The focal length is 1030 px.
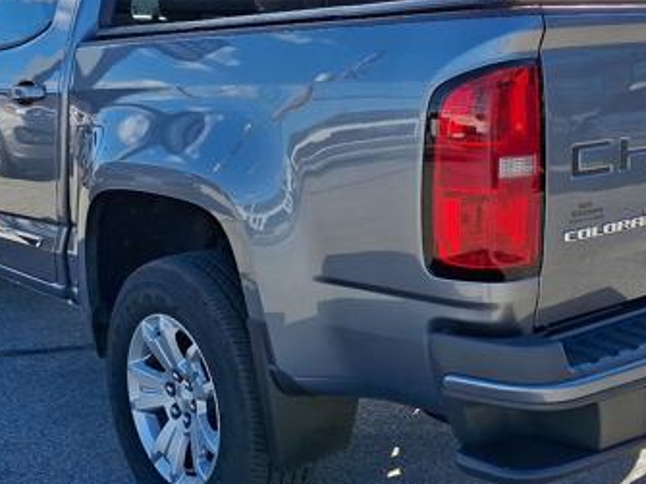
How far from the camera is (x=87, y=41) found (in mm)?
3663

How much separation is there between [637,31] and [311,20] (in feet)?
2.72

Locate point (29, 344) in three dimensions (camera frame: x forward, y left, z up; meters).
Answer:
(5.36, 1.51, -0.52)

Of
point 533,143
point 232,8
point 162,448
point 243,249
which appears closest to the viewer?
point 533,143

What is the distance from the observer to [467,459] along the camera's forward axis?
2473mm

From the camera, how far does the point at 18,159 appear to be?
409 centimetres

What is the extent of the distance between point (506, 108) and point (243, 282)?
3.17 ft

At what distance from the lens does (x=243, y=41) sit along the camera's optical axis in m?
2.88

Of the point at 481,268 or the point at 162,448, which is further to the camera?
the point at 162,448

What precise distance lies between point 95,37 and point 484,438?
2.05 metres

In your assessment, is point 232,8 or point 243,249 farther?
point 232,8

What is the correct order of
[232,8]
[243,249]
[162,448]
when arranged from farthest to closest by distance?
1. [232,8]
2. [162,448]
3. [243,249]

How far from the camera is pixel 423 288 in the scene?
2.48 m

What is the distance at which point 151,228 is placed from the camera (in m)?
3.75

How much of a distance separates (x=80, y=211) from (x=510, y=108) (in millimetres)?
1908

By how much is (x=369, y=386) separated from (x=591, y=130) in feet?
2.86

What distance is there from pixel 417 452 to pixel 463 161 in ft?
6.20

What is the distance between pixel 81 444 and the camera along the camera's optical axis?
4082 millimetres

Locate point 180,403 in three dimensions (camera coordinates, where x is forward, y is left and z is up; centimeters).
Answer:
(333, 46, -52)

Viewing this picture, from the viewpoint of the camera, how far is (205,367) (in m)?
3.17

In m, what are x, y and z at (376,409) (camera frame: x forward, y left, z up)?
(4.38, -0.23, -0.71)

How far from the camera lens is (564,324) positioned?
8.36 ft
